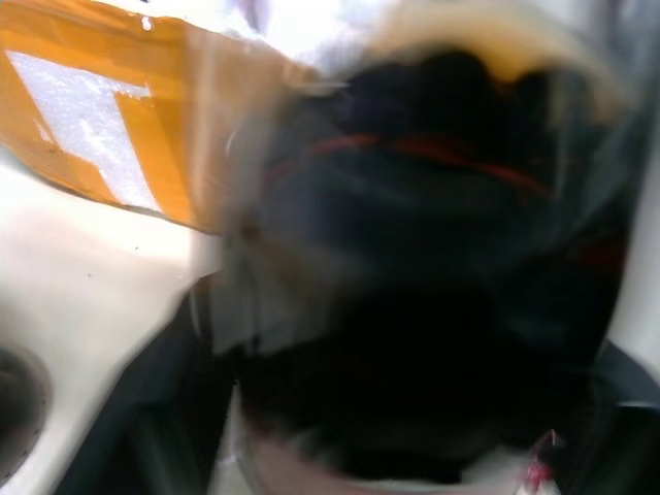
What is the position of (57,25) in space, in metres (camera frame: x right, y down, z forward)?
(-0.088, -0.072, 0.130)

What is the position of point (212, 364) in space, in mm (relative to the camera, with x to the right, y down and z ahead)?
(-20, 20, 69)

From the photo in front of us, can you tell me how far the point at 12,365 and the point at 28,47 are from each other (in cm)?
12.0

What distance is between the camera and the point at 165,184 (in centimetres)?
17.8

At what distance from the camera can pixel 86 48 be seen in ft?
0.435

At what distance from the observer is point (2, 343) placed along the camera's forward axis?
0.165 metres

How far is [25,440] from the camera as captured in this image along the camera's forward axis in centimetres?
14.2

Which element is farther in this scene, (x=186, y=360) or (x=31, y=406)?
(x=31, y=406)

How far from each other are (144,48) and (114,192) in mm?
93

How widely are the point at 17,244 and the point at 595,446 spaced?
0.240 meters

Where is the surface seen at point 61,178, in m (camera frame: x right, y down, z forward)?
(-0.137, -0.035, 0.205)

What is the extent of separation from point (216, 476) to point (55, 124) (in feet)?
0.539

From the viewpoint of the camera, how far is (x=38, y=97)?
0.159 meters

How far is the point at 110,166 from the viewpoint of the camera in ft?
0.590

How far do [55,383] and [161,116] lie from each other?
0.111 meters

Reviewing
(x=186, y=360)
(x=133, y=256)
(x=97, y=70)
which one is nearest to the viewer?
(x=186, y=360)

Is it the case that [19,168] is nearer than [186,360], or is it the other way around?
[186,360]

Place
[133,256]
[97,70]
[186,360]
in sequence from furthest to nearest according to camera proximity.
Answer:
[133,256] > [97,70] > [186,360]

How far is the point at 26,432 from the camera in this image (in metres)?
0.144

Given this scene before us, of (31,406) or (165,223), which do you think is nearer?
(31,406)

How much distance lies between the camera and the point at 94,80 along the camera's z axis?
0.142 m

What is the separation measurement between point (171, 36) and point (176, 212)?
9.1 cm

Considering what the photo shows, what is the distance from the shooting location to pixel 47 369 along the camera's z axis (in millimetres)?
160
